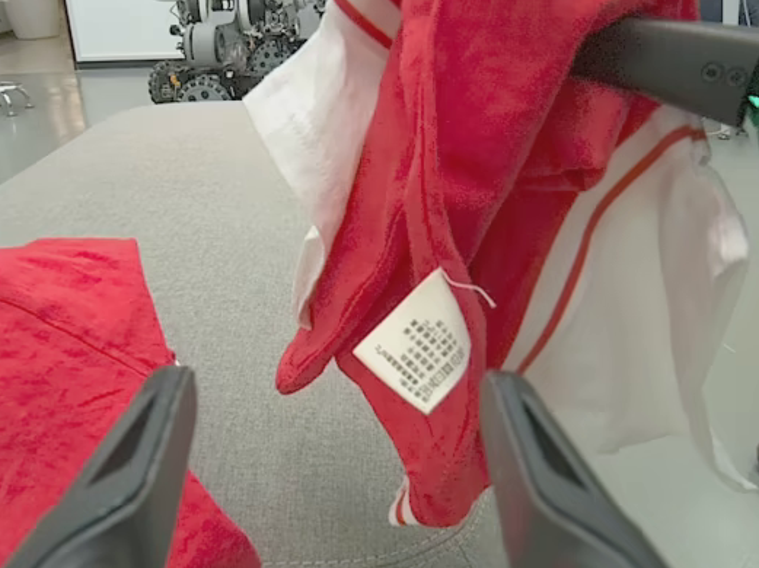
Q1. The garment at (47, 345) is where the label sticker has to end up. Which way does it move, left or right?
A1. left

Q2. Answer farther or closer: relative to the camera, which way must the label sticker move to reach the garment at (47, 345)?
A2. farther

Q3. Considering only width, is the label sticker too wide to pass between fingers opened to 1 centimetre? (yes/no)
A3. yes

